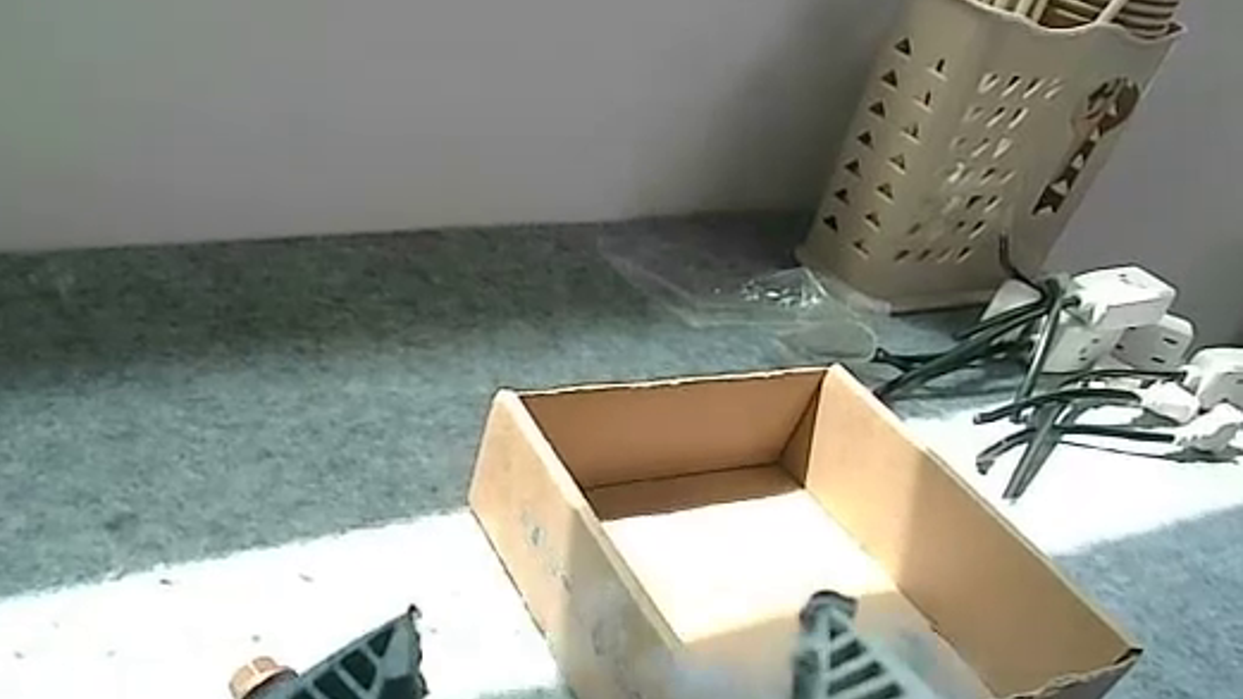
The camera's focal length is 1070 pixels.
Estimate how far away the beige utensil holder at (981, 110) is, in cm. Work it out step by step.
Physical span ~ 14.8 cm
Opposite edges: (913, 309), (1038, 25)
Span in the image = sqrt((1038 - 913)**2 + (309 - 25)**2) = 310 px
Distance from the camera = focal length * physical span / span in the image = 1070 * 14.8 / 310 = 51.1 cm
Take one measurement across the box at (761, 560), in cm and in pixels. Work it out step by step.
Physical span ~ 17.9 cm
Opposite edges: (495, 554), (1058, 568)
Span in the image = sqrt((1058 - 495)**2 + (568 - 554)**2) = 563 px
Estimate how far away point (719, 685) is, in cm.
34.4
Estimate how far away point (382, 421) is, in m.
0.417
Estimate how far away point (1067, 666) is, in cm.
33.9
